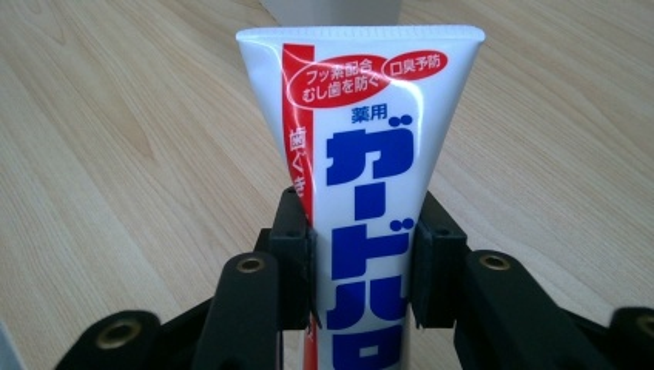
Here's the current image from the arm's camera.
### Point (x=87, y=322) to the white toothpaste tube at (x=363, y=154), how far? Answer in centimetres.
~20.2 centimetres

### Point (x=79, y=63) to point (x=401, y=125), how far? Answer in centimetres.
~29.3 centimetres

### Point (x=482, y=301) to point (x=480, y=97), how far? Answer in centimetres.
~19.6 centimetres

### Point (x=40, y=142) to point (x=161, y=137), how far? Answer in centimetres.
~8.9 centimetres

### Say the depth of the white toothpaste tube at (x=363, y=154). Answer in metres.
~0.074 metres

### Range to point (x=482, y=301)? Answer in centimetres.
~6.1 centimetres

